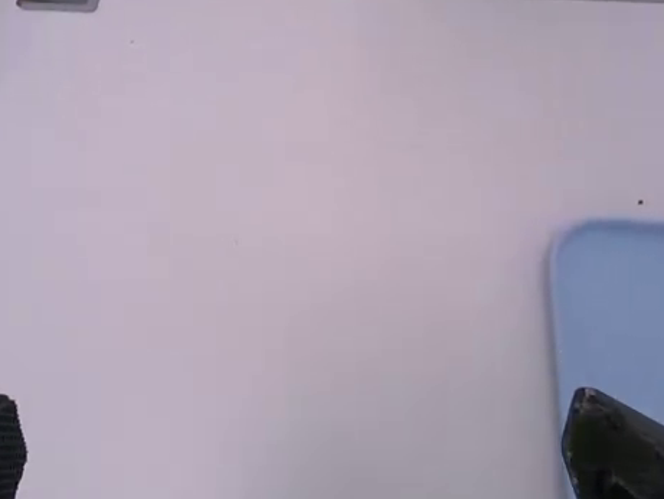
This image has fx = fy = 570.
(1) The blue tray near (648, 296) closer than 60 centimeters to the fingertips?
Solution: Yep.
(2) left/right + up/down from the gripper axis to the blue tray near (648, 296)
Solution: 20.6 centimeters to the right, 10.8 centimeters down.
